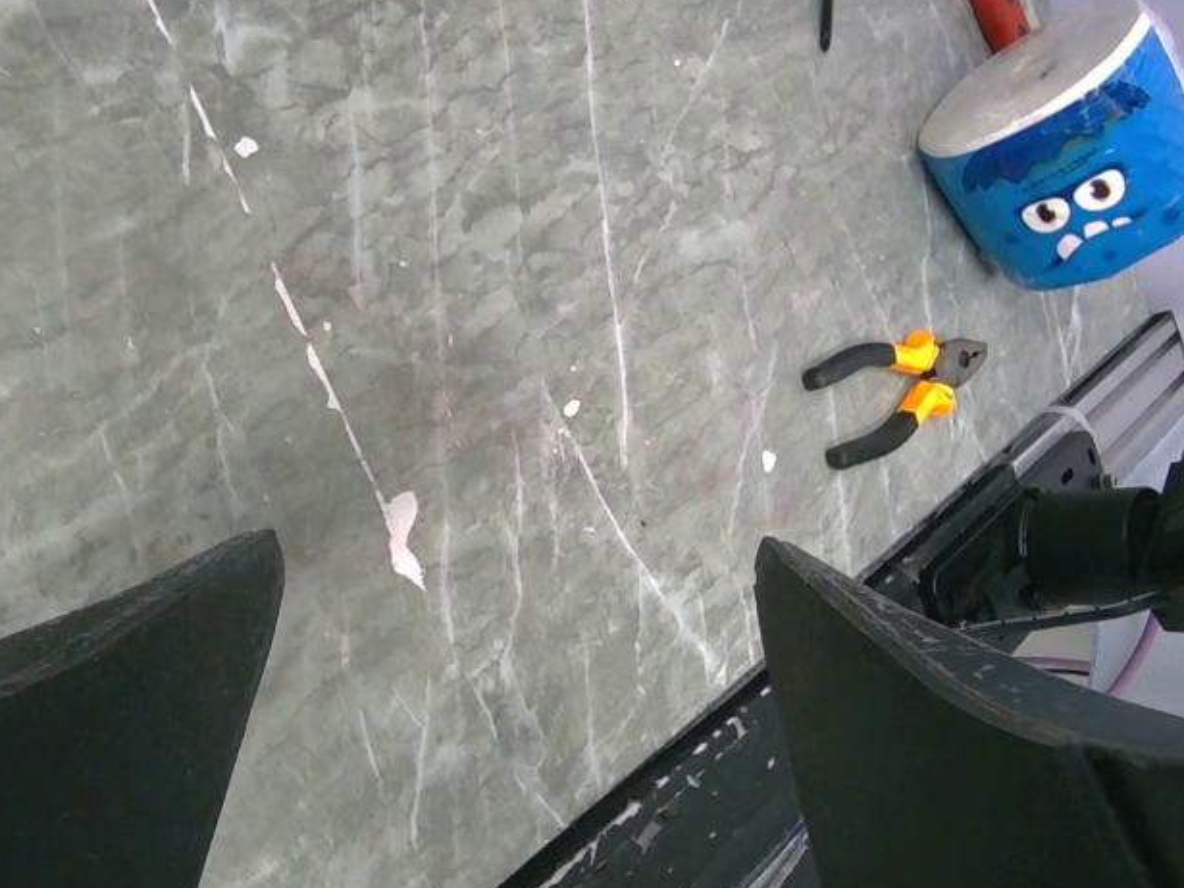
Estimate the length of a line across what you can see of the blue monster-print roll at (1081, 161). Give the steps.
True size: about 13.3 cm
Edge pixels: (1015, 44), (1138, 260)
Size in pixels = sqrt((1138 - 1015)^2 + (260 - 44)^2) = 249 px
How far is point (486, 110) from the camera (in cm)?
31.2
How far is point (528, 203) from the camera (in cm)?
31.8
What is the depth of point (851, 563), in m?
0.396
